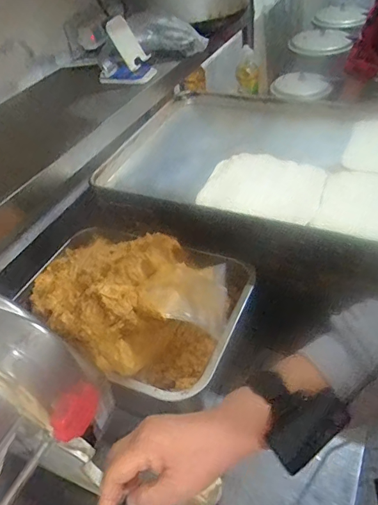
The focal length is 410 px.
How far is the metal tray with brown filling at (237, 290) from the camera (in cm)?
61.9
